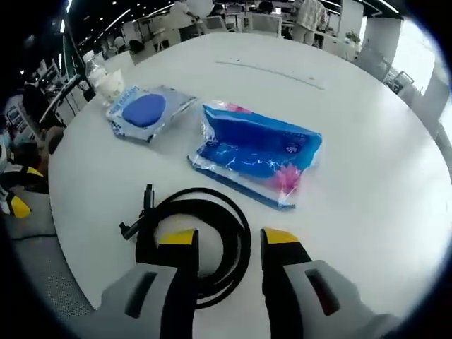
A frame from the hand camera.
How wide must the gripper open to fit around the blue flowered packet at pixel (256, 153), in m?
0.078 meters
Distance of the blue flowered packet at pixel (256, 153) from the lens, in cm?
15.4 centimeters
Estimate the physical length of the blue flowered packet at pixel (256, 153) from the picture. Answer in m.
0.109 meters
